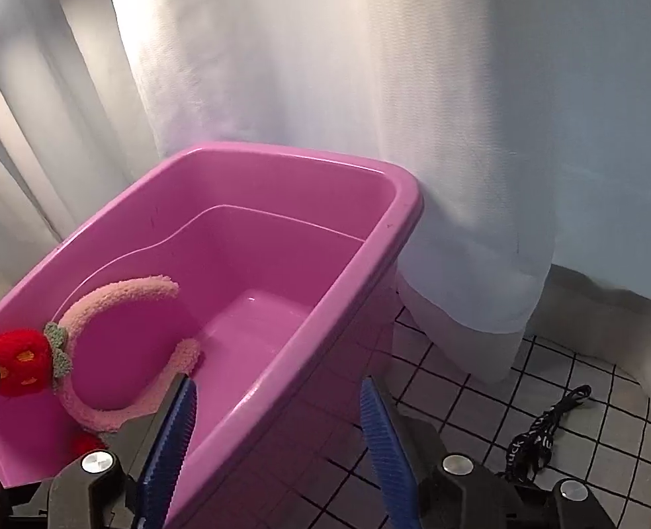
Between the surface at column 188, row 133 and the surface at column 307, row 322, the more distant from the lens is the surface at column 188, row 133.
The range from the camera to the surface at column 581, row 264 is 29.7 cm.
In camera coordinates, the surface at column 492, row 358 has a depth of 32.1 cm.
